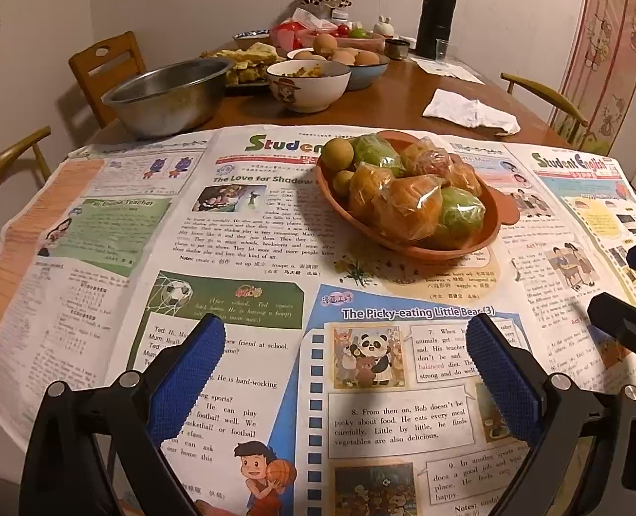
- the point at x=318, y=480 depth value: 111 millimetres
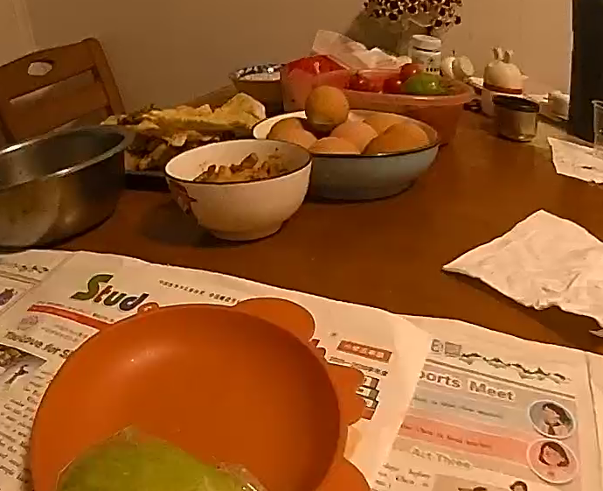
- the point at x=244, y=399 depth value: 245 millimetres
